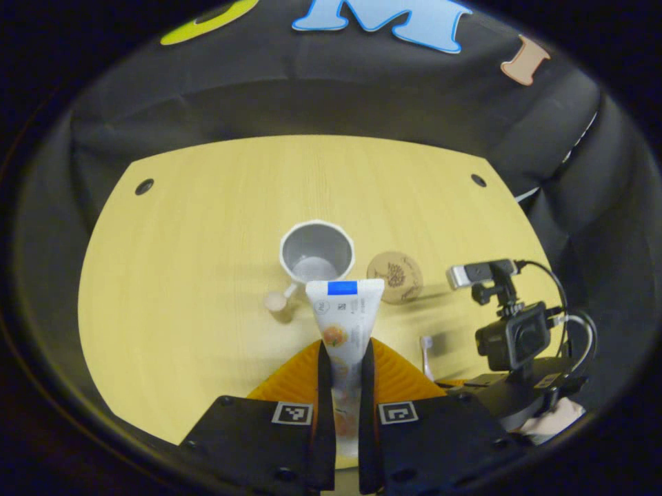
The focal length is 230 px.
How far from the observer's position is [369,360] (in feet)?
0.358

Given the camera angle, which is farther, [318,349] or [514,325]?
[514,325]

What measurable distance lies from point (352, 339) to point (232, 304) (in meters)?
0.257

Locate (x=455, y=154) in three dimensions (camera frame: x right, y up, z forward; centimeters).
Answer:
(43.7, 38.4, 62.3)

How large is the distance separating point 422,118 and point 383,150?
17.4cm

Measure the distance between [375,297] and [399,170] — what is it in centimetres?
50.7

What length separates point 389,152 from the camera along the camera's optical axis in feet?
1.817

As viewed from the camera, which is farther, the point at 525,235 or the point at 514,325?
the point at 525,235

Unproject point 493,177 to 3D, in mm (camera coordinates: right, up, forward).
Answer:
(584, 298, 594)

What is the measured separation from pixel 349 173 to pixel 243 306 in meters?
0.392

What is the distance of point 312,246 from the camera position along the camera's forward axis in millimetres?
304

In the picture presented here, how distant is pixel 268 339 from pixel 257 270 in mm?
124

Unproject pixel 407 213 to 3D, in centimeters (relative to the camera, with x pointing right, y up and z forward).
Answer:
(16.0, 8.3, 43.7)

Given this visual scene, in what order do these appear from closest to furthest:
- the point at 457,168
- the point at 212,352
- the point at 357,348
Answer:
the point at 357,348
the point at 212,352
the point at 457,168

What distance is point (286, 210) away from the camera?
0.408 m

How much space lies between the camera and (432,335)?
0.305m

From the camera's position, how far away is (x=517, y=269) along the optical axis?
0.205 m

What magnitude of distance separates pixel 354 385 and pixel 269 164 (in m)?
0.515

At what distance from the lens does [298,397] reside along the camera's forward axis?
0.247 ft

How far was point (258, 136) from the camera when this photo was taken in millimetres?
541

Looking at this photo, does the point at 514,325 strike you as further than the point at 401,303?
No

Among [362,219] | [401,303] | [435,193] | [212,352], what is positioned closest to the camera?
[212,352]

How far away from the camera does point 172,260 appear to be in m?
0.326
